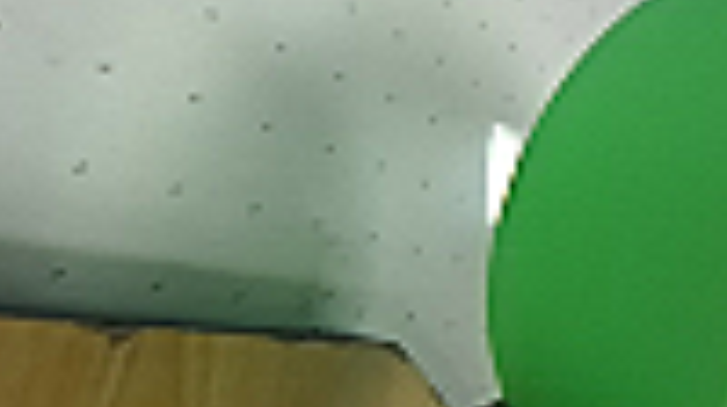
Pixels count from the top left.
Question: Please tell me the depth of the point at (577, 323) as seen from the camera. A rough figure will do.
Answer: roughly 76 mm

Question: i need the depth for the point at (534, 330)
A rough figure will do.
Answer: roughly 85 mm

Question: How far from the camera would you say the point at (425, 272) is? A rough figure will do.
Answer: roughly 259 mm

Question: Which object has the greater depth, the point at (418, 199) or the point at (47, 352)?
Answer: the point at (418, 199)

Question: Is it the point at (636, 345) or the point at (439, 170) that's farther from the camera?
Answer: the point at (439, 170)

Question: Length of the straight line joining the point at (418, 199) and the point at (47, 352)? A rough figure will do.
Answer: roughly 143 mm

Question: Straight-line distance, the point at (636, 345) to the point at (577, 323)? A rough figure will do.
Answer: roughly 10 mm

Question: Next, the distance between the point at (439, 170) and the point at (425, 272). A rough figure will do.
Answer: roughly 41 mm

